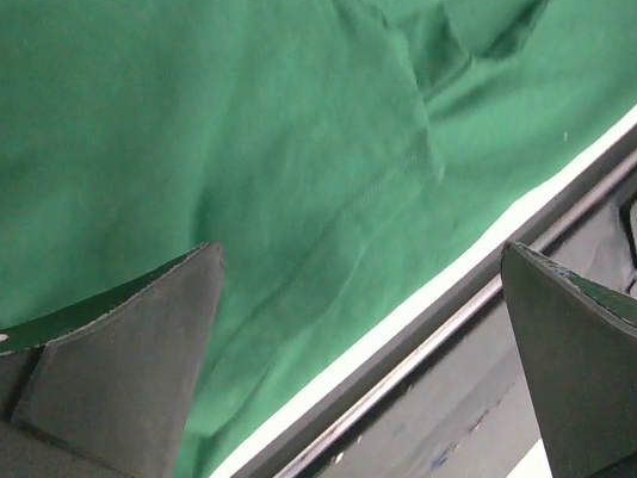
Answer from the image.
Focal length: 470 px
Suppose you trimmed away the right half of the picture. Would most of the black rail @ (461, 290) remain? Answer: no
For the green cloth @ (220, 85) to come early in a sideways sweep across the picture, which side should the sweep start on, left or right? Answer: left
